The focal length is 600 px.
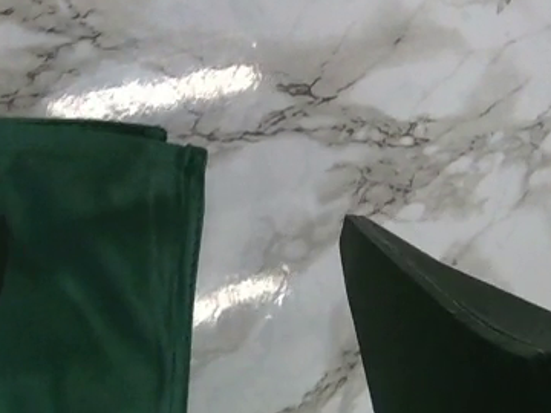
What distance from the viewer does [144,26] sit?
0.187 metres

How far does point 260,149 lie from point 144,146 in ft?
0.142

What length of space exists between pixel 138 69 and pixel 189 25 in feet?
0.076

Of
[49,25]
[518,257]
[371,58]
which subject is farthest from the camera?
[518,257]

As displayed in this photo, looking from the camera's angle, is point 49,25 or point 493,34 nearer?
point 49,25

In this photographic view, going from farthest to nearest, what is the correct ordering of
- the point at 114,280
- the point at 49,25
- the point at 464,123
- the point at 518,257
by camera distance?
the point at 518,257 → the point at 464,123 → the point at 114,280 → the point at 49,25

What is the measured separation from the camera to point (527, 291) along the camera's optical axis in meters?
0.289

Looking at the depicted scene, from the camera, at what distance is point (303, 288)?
232 mm

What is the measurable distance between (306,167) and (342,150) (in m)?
0.016

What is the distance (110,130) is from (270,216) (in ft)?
0.219

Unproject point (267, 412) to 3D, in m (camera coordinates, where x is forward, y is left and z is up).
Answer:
(0.233, 0.004, -0.077)

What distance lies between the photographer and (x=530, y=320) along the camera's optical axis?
91 mm

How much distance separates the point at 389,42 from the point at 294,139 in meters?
0.055

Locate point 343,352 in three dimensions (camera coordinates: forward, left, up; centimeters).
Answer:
(24.5, -2.6, -5.7)

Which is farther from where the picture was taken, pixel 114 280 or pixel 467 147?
pixel 467 147

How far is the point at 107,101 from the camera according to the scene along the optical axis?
186 millimetres

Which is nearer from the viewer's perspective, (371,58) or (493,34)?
(371,58)

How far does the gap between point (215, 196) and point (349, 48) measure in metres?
0.076

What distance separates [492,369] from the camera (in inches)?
3.18

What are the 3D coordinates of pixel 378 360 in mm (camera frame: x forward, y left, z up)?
(128, -20, -31)

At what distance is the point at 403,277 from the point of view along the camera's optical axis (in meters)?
0.111

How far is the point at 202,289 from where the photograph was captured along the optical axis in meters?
0.212

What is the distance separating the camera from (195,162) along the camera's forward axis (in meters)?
0.203
